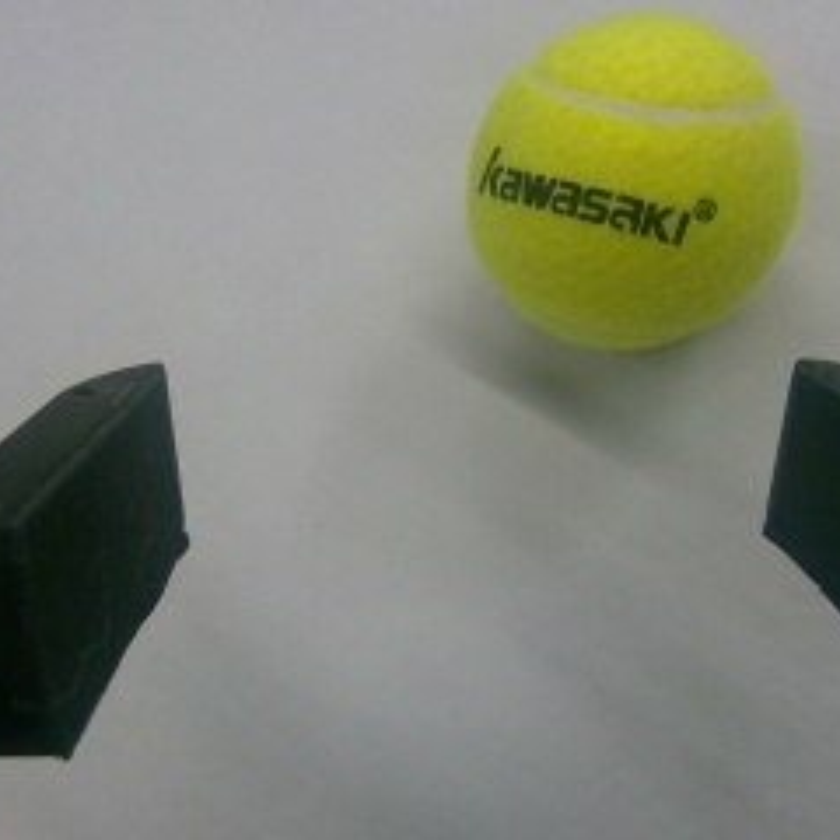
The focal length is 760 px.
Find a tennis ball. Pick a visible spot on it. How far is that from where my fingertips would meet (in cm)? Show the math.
Where the fingertips would meet: at (481, 478), depth ≈ 11.2 cm
Tennis ball: at (635, 173), depth ≈ 12.9 cm
Forward = object depth - fingertip depth = 12.9 - 11.2 = 1.7 cm
Right of the fingertips ≈ 2.8 cm
Down from the fingertips ≈ -5.1 cm
Distance = sqrt(forward^2 + right^2 + down^2) = sqrt(1.7^2 + 2.8^2 + (-5.1)^2) = 6.1 cm
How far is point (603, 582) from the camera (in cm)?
16.0
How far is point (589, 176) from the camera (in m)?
0.13
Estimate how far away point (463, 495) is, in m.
0.17
